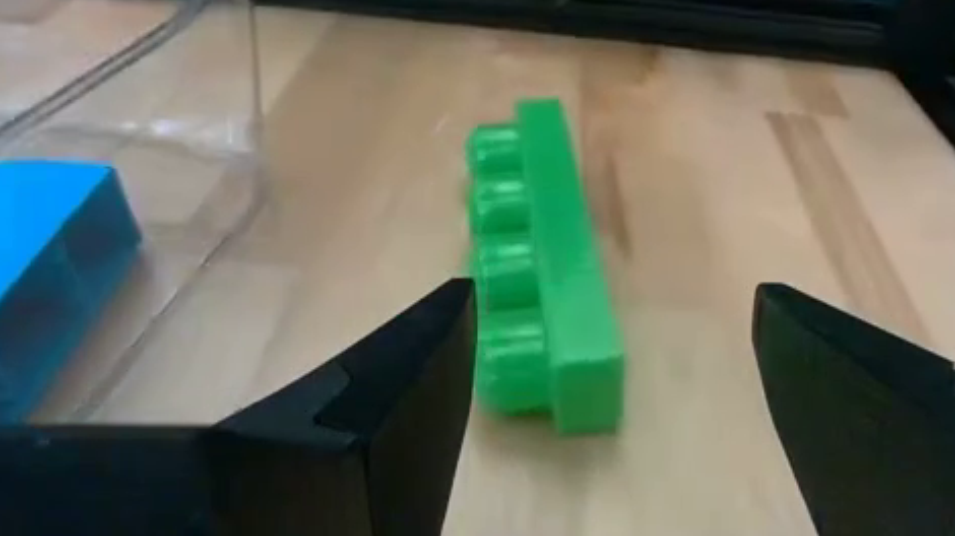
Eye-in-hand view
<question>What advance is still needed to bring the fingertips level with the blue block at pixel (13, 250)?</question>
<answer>Approximately 5.7 cm.</answer>
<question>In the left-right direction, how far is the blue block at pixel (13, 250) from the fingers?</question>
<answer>Left: 14.7 cm.</answer>
